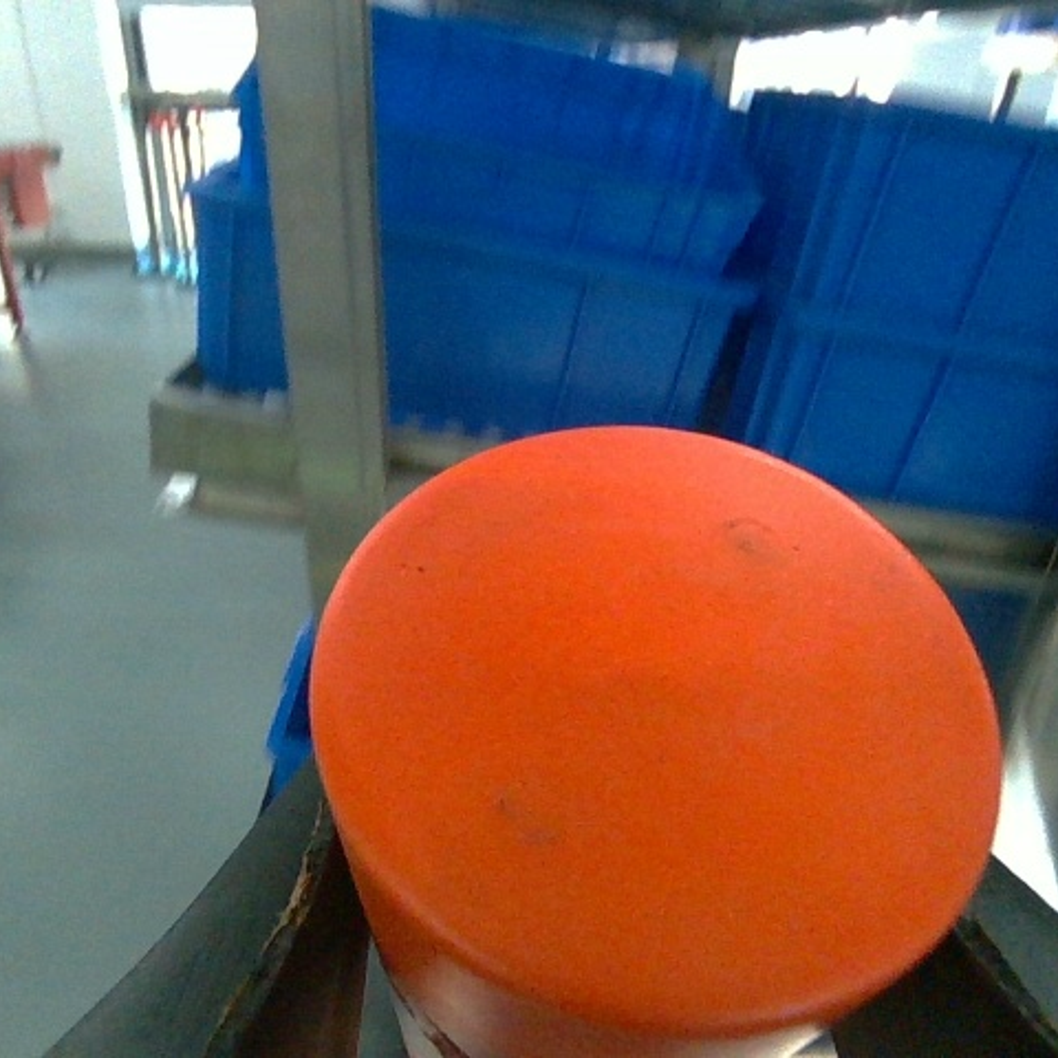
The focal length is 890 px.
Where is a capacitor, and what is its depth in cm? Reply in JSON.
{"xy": [653, 704], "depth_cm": 6.2}
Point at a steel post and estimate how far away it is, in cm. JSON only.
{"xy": [325, 265], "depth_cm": 59.8}
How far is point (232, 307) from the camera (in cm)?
73.1
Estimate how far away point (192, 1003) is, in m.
0.062
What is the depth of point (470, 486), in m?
0.071
